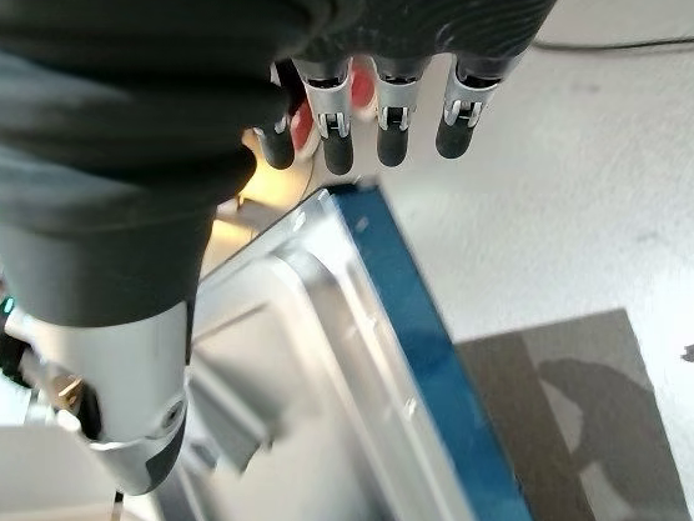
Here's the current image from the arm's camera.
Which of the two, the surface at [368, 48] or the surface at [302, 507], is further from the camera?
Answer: the surface at [302, 507]
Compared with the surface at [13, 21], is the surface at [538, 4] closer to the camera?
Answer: no
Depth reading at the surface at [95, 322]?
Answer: 8.8 cm
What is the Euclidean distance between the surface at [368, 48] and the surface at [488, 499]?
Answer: 17.2 cm
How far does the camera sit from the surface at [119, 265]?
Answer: 7.8 cm
